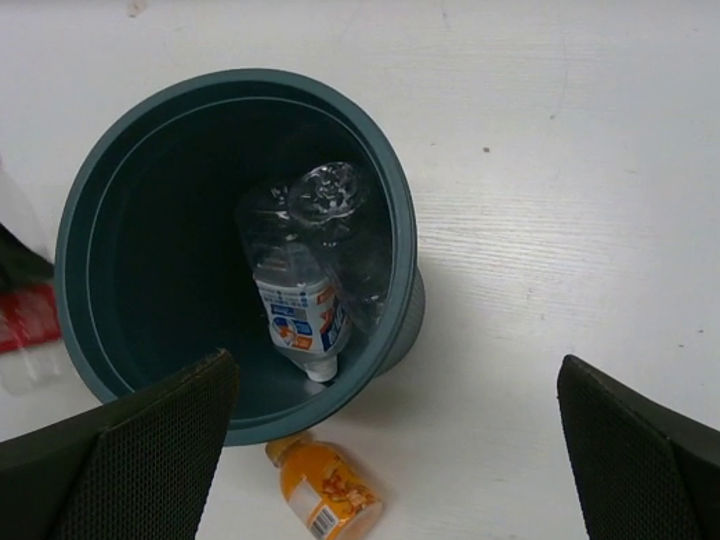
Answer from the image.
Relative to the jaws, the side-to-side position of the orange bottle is 0.076 m to the left.
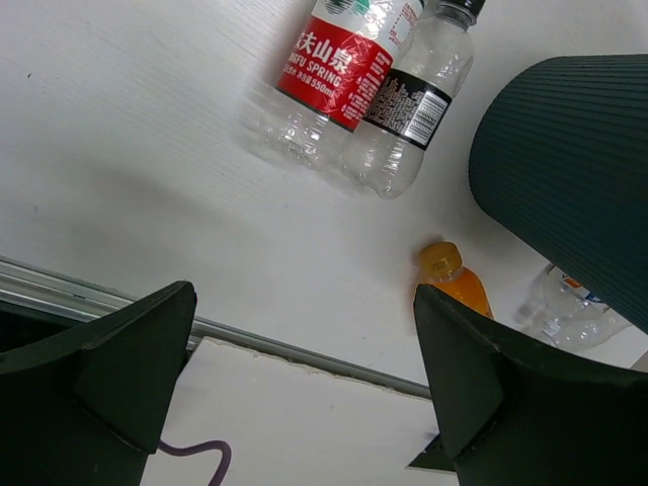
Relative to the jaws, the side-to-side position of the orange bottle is 0.129 m to the right.
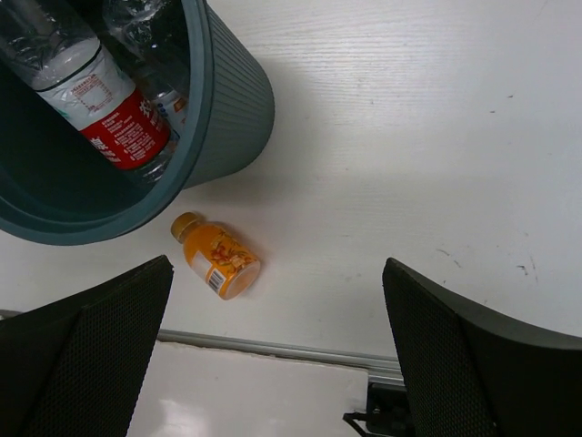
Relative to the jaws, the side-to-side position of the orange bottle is 0.068 m to the left.
